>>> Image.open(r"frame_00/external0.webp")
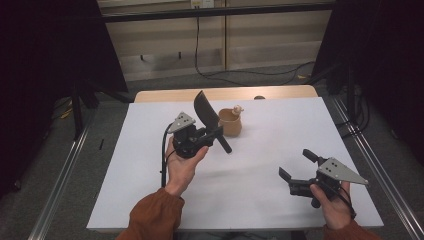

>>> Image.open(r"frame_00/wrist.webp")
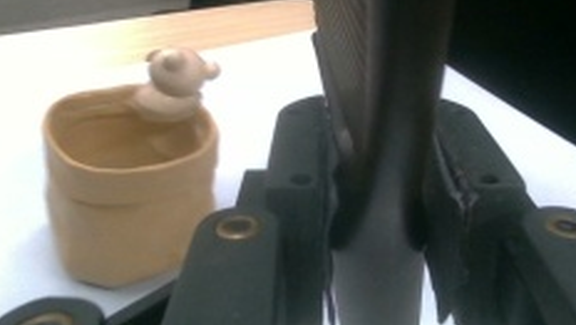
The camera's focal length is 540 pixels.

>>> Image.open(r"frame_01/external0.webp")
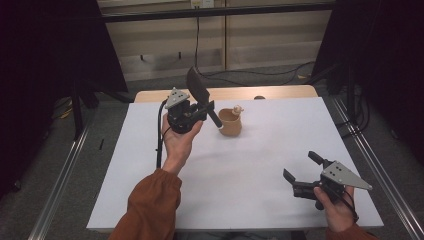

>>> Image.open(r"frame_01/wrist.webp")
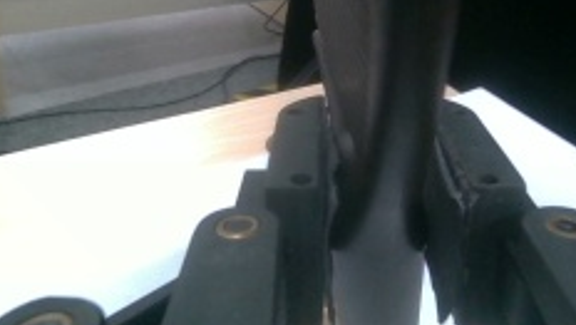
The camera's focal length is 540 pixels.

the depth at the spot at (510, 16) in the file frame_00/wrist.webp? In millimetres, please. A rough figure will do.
1098 mm
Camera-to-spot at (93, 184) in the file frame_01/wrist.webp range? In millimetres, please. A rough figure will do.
403 mm
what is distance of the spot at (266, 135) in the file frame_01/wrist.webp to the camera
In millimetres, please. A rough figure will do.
492 mm
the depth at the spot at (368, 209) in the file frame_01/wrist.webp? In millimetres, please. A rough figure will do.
80 mm
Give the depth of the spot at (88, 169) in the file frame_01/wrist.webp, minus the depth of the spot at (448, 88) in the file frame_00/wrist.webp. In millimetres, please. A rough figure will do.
-100 mm
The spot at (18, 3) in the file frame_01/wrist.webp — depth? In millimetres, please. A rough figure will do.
1316 mm
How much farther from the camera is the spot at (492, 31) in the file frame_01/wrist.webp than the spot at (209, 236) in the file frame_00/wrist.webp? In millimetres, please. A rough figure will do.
1176 mm
